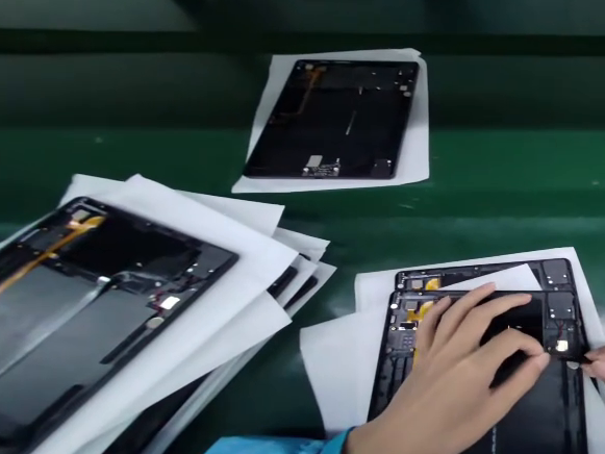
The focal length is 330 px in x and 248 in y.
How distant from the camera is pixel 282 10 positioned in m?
0.985

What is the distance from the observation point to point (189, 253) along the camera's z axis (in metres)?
0.359

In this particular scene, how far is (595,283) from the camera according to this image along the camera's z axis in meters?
0.208

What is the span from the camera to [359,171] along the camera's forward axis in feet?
1.279

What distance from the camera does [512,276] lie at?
246 millimetres

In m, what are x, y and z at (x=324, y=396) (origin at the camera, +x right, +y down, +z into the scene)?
(0.010, 0.172, 0.287)

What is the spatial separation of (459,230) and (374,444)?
211 mm

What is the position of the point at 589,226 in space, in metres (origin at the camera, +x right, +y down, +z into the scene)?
(0.229, -0.004, 0.229)

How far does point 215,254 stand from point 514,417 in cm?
28.1

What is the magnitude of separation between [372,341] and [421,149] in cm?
25.8

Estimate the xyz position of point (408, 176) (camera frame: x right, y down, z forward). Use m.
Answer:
(0.090, -0.072, 0.356)

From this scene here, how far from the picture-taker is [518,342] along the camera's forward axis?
0.186m

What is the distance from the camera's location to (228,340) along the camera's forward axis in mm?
308

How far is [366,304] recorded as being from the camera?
0.995ft

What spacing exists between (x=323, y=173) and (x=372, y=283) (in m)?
0.177

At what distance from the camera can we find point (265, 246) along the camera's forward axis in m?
0.328
